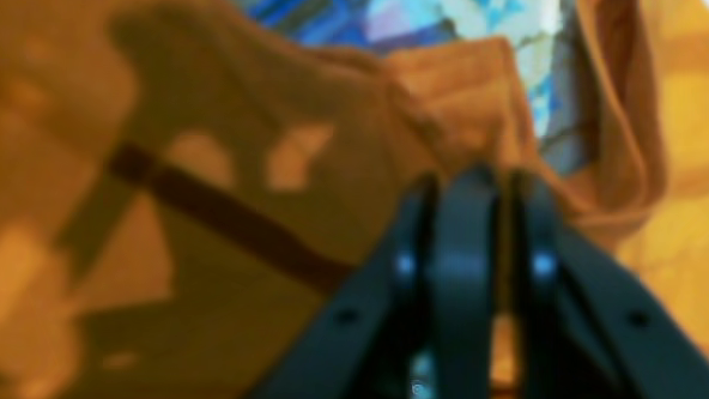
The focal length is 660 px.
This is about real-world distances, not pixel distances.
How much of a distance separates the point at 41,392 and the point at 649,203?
0.464ft

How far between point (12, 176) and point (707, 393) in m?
0.12

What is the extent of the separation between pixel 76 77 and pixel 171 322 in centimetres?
5.1

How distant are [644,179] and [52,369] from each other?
5.38 inches

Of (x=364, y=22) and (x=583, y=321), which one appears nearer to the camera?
(x=583, y=321)

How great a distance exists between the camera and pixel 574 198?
0.527ft

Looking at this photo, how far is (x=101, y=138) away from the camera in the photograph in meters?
0.13

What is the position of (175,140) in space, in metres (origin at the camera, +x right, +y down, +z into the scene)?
(-0.031, -0.010, 0.130)

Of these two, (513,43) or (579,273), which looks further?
(513,43)

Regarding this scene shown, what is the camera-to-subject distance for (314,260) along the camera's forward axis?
14.5cm

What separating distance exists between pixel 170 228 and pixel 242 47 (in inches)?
1.50

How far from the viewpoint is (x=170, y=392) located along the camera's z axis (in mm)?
147

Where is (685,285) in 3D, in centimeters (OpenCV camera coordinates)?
(9.9, 2.5, 18.1)

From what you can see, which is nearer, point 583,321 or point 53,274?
point 583,321

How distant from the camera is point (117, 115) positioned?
125 mm

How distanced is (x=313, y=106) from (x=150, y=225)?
0.04 metres

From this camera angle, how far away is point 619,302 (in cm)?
7.9

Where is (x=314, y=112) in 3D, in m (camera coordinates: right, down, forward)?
(-0.007, -0.016, 0.132)

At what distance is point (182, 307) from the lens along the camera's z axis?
0.467 feet

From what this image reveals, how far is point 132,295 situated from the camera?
0.14m

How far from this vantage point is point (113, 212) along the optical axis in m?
0.13
